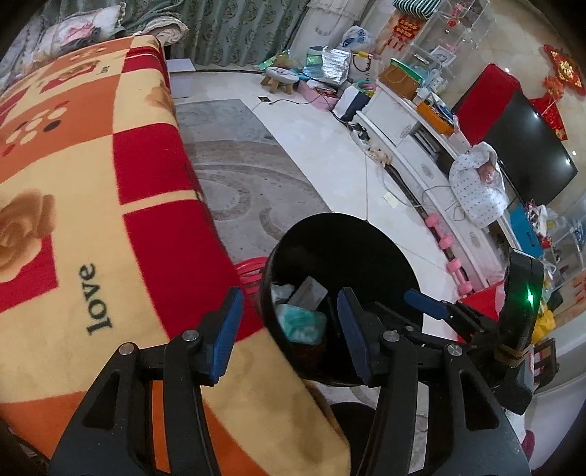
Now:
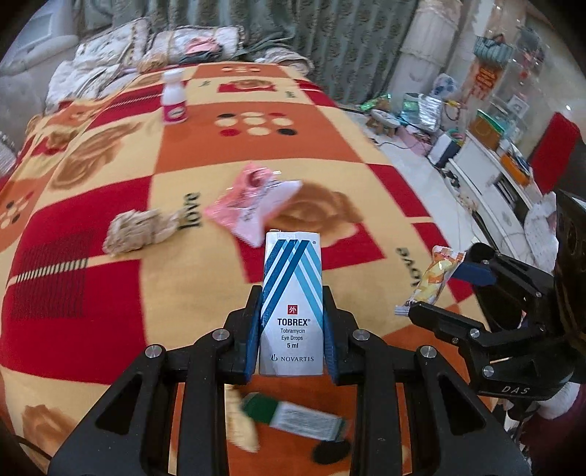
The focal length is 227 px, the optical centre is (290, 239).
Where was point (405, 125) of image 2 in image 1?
[306, 80]
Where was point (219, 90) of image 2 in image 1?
[41, 90]
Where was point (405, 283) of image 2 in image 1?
[79, 326]
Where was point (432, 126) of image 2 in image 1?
[338, 79]
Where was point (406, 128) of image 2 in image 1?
[307, 83]
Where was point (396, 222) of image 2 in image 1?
[102, 218]
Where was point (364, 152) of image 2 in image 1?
[124, 119]
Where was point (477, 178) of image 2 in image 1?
[390, 129]
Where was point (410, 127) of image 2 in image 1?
[311, 82]
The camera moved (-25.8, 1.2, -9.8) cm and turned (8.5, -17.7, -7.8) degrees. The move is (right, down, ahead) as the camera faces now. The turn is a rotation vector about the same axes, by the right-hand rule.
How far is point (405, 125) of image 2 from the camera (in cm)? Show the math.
Same point in image 1: (306, 80)
Lens distortion: too large to triangulate
Estimated depth ≈ 163.2 cm
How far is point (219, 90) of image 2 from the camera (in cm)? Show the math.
Same point in image 1: (41, 90)
Lens distortion: too large to triangulate
Estimated depth ≈ 47.4 cm
